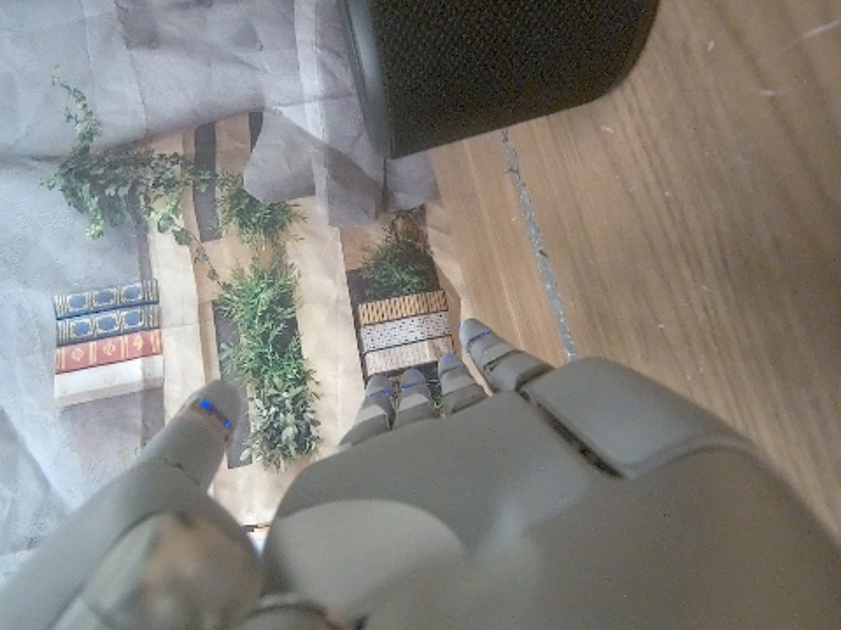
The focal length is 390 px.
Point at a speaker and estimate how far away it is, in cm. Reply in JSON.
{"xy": [468, 67], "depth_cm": 13.8}
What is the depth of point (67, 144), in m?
0.586
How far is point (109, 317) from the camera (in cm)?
51.9
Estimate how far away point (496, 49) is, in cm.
13.5
